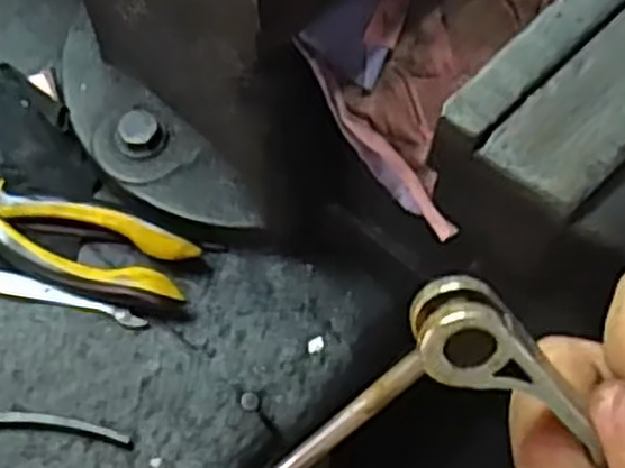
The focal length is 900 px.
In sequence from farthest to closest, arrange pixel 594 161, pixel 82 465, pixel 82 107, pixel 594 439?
1. pixel 82 107
2. pixel 82 465
3. pixel 594 161
4. pixel 594 439

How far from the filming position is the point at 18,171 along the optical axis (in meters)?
0.55

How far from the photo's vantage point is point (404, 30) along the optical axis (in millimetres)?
410

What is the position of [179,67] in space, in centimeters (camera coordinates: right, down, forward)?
(-7.1, -8.8, 47.6)

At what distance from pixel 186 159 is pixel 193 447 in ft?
0.55

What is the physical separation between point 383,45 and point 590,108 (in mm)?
145

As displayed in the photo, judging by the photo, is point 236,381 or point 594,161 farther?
point 236,381

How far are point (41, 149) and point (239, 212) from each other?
135 mm

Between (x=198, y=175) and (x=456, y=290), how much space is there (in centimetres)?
37.2

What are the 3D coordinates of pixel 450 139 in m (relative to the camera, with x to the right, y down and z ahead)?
(0.041, -0.028, 0.275)

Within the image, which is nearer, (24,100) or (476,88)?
(476,88)

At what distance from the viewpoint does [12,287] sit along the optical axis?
52.9cm

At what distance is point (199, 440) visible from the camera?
1.632 feet

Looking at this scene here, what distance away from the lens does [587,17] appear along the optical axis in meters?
0.28

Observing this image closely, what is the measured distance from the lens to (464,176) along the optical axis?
28.4cm

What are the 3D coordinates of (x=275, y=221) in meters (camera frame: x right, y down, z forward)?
(-0.021, -0.007, 0.512)

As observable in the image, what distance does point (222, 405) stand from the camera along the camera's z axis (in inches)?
19.88

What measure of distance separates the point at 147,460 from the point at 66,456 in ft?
0.15

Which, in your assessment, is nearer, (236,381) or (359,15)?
(359,15)

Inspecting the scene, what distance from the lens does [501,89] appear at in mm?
273

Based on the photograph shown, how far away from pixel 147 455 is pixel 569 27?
327 millimetres

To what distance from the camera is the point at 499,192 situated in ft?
0.91

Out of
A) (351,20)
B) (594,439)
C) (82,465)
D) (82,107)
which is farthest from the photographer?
(82,107)
